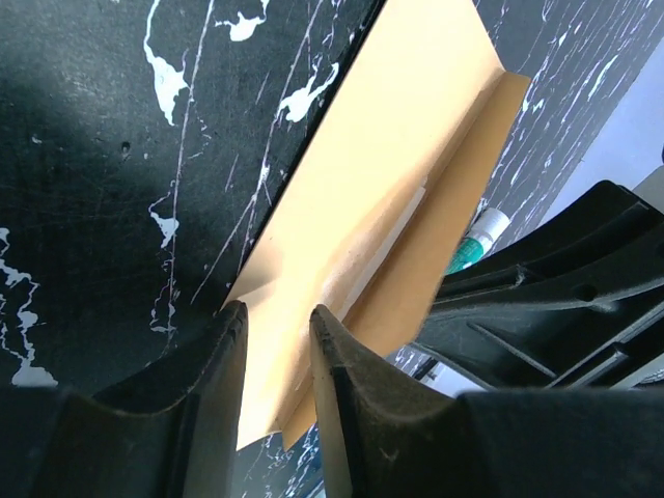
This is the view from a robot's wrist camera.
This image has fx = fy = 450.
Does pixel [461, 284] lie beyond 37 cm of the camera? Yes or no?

No

